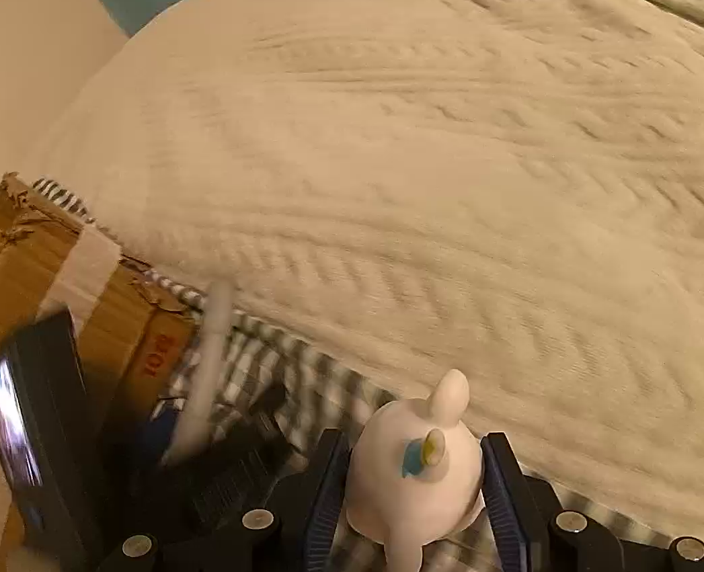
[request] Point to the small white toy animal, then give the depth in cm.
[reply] x=415, y=480, 9.1 cm
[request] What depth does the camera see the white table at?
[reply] No white table in view.
